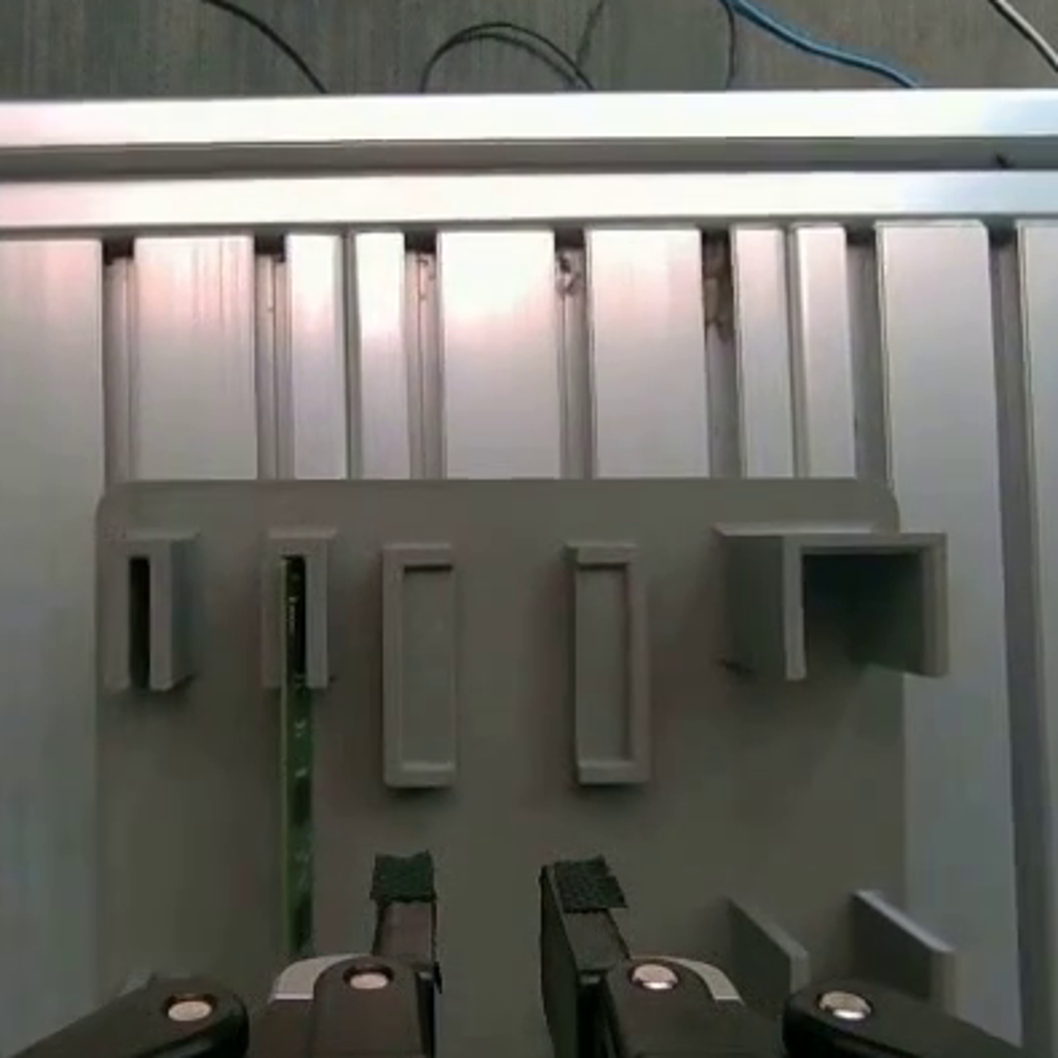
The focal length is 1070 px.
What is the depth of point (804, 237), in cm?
28.6
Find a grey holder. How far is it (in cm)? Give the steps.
Position in the image: (863, 593)
Edges: (727, 603), (946, 603)
Size in pixels = 946 − 727 = 219 px
Actual size ≈ 5.0 cm
Distance from the camera = focal length × actual size / size in pixels = 1070 × 5.0 / 219 = 24.4 cm
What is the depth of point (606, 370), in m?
0.282
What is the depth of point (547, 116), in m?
0.283
